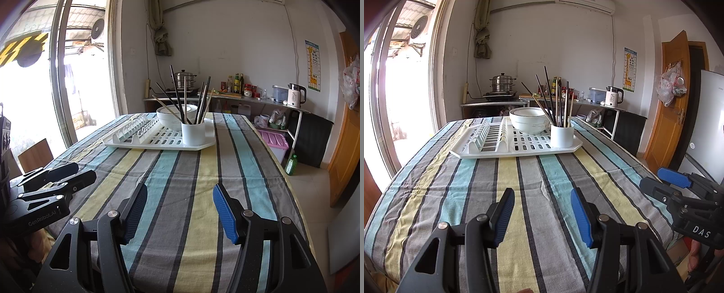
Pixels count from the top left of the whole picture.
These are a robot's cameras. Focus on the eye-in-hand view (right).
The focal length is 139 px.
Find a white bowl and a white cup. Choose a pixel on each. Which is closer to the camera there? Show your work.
White bowl: pixel (528, 122), depth: about 42.3 cm
White cup: pixel (562, 135), depth: about 37.1 cm
Comparison: 37.1 < 42.3
Closer: white cup
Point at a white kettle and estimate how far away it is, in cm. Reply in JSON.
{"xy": [612, 97], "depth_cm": 125.7}
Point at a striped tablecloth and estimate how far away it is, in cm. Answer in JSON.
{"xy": [521, 180], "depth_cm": 27.3}
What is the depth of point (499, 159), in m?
0.34
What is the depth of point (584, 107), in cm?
172.0
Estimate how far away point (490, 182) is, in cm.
25.8
